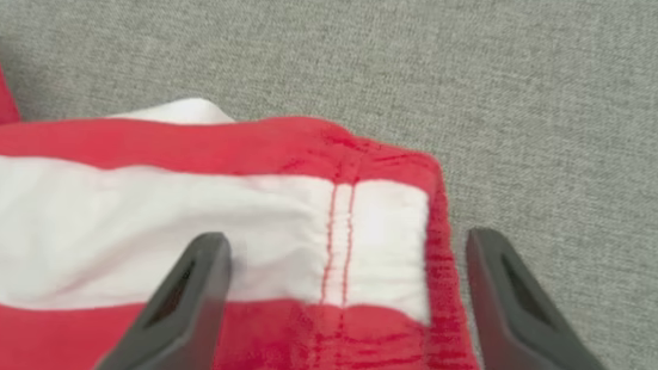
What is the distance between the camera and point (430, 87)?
188 millimetres

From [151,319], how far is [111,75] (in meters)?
0.131

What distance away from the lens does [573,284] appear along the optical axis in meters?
0.165

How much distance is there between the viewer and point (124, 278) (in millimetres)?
117

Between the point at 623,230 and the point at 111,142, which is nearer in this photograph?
the point at 111,142

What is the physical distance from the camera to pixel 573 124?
18.2cm

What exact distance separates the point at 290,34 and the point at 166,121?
2.81 inches

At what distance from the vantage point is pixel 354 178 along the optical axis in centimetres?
11.1

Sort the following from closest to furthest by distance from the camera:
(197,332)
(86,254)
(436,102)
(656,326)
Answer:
(197,332)
(86,254)
(656,326)
(436,102)

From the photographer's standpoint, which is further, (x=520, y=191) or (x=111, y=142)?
(x=520, y=191)

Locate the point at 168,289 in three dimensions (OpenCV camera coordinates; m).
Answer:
(-0.025, 0.016, 0.092)

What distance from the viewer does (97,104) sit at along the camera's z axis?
0.630 feet

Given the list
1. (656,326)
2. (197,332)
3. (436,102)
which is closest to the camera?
(197,332)

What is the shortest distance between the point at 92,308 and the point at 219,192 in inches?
1.44

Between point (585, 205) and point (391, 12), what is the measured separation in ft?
0.288

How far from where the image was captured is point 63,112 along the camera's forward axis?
19.2cm

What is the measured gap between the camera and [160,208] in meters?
0.115

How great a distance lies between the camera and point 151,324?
0.085m

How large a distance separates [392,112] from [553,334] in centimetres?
11.3

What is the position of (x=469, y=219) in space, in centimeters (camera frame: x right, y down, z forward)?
(4.1, 1.0, 17.2)

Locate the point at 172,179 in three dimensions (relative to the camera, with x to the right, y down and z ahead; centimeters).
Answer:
(-3.1, -0.1, 11.7)

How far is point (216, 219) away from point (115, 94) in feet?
0.334

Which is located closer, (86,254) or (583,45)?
(86,254)
